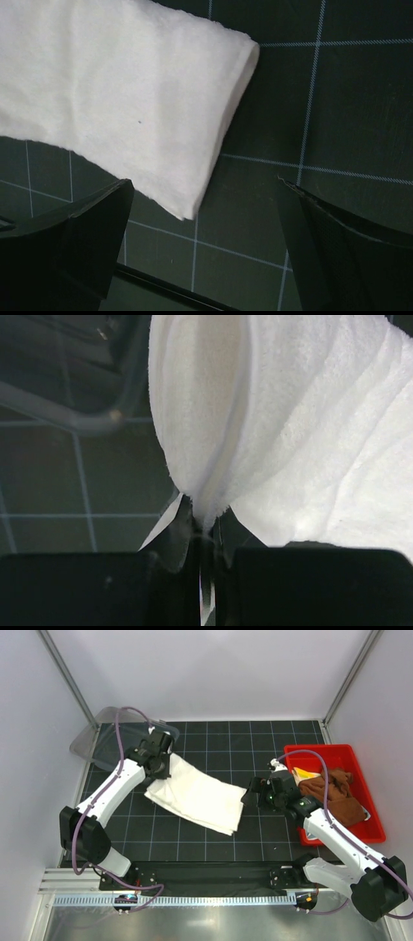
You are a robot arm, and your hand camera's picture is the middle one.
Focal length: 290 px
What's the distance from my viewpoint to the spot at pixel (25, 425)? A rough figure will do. about 31 cm
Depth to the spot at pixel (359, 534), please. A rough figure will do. about 29 cm
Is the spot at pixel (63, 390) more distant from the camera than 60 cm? no
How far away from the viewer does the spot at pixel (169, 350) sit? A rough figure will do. about 17 cm
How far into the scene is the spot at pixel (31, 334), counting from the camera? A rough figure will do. about 28 cm
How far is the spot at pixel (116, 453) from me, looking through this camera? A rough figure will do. about 31 cm
